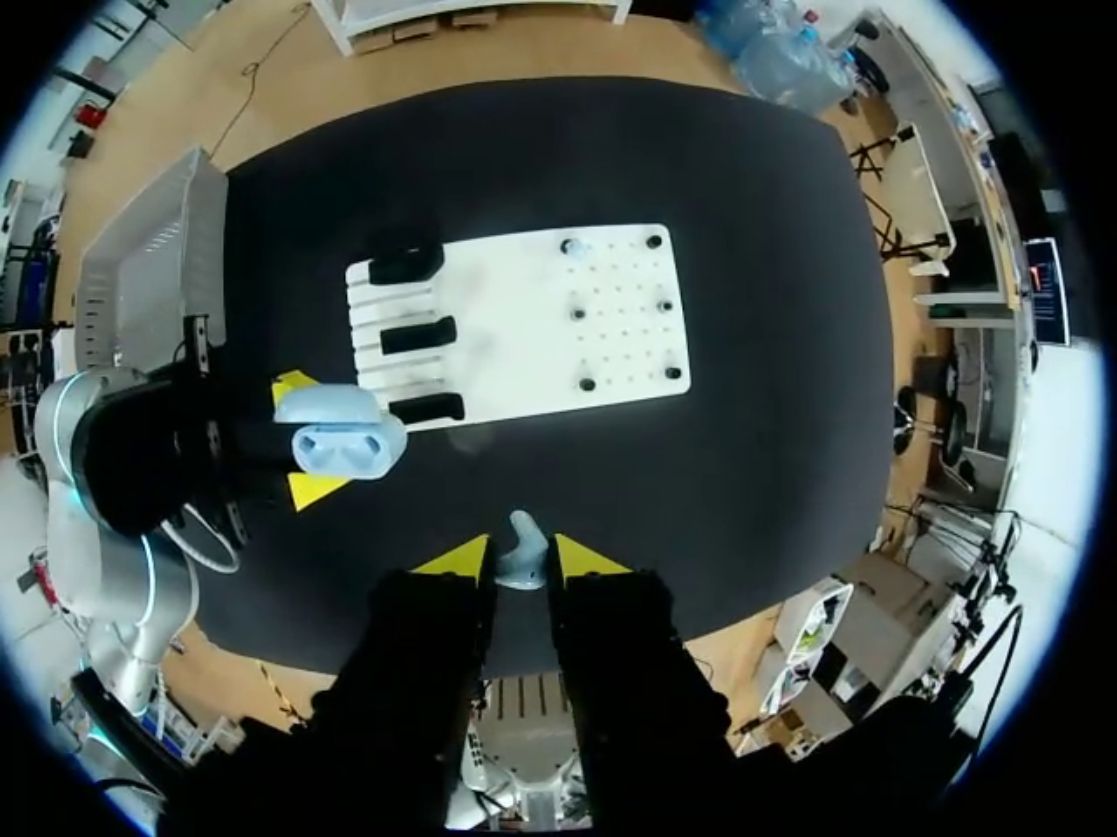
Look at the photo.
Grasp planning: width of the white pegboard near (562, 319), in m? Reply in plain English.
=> My estimate is 0.157 m.
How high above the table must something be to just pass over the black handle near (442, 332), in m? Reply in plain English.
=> It reaches 0.041 m.
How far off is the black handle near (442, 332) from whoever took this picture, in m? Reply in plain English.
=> Looks like 0.274 m.
